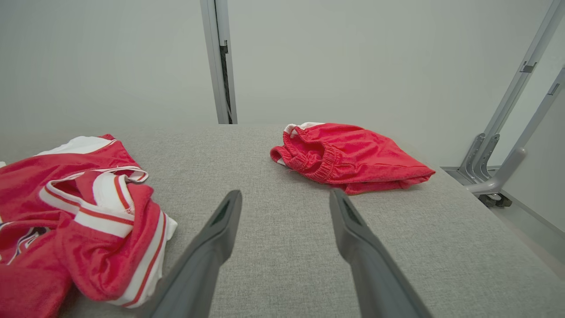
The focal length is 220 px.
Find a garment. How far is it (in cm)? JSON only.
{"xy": [338, 153], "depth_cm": 26.1}
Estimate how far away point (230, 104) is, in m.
0.587
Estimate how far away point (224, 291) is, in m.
0.171
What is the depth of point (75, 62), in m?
0.484
